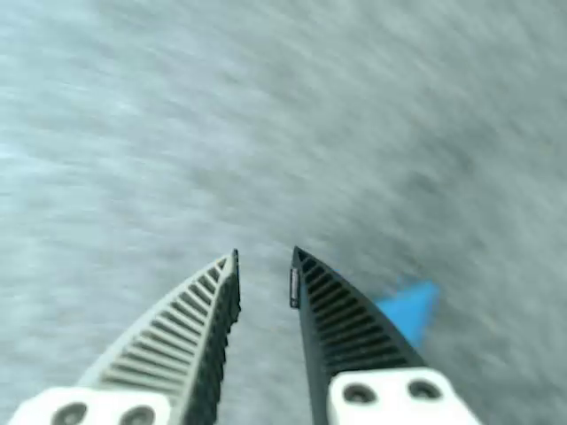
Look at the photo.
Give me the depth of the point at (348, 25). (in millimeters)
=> 181 mm
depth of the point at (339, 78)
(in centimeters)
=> 18.1 cm
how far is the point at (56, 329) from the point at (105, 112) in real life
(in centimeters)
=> 9.6 cm
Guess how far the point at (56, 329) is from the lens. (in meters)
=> 0.171 m
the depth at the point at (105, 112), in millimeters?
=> 174 mm
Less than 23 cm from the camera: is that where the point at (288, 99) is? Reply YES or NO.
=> YES
